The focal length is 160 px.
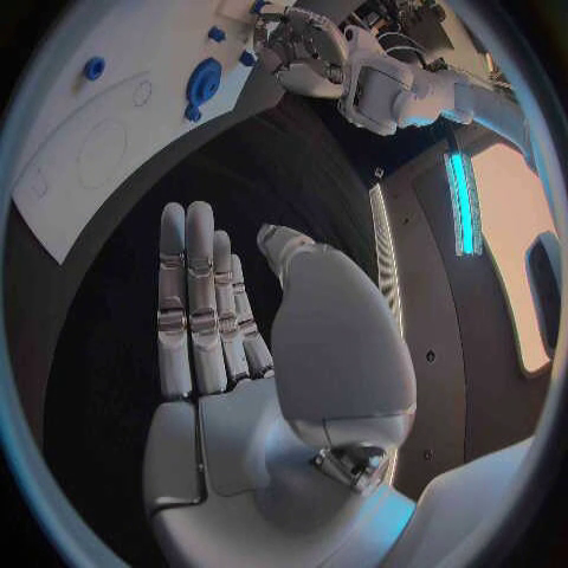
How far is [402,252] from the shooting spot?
1376 mm

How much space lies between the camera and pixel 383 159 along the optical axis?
1977 millimetres

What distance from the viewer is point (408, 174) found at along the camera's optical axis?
167.2 cm

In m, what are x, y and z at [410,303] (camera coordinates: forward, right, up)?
(1.123, 1.152, -0.142)

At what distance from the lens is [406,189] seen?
1.631 meters

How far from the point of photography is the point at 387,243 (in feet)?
5.120

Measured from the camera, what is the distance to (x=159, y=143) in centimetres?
16.0

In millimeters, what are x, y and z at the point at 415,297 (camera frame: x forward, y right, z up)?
(1097, 1202, -100)

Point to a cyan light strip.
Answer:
(458,200)

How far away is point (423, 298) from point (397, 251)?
0.564 meters

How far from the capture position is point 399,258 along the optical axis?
1.389 meters

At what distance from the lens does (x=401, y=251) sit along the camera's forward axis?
1.395m
